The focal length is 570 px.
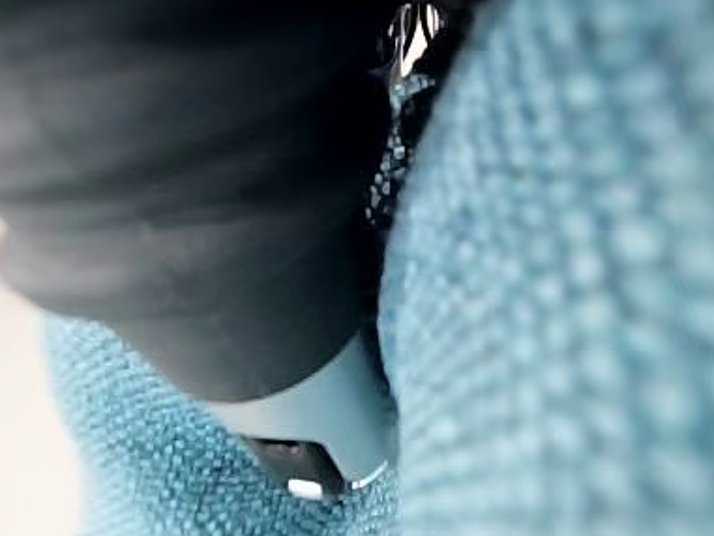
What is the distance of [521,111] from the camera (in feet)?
0.147

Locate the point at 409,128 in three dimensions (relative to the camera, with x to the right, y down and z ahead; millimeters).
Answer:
(7, -18, 72)

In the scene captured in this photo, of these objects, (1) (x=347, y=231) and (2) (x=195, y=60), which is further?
(1) (x=347, y=231)

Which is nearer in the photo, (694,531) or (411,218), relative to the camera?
(694,531)

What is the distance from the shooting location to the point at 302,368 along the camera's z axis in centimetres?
8.3

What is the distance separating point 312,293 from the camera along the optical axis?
0.245ft

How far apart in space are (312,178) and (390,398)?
0.047 meters

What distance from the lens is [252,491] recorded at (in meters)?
0.106

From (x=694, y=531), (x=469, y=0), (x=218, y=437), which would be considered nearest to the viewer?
(x=694, y=531)

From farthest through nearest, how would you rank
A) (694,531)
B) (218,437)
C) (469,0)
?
(218,437)
(469,0)
(694,531)

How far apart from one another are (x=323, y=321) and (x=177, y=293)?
0.019 metres

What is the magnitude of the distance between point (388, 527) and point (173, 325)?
0.045 meters

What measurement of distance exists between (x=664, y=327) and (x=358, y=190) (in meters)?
0.038

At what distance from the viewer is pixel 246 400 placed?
3.37 inches

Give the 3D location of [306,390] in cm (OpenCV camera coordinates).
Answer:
(-0.7, 1.8, 8.6)

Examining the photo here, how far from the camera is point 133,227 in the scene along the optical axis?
2.49 inches

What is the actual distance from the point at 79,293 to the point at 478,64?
5.2 cm

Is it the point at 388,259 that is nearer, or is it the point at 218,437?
the point at 388,259

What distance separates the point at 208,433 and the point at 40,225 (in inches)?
2.17

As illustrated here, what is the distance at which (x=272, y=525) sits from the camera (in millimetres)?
106

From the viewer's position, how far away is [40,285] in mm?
70

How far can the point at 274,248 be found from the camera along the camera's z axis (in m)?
0.068

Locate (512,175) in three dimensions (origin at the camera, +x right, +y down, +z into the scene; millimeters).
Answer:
(13, -8, 45)
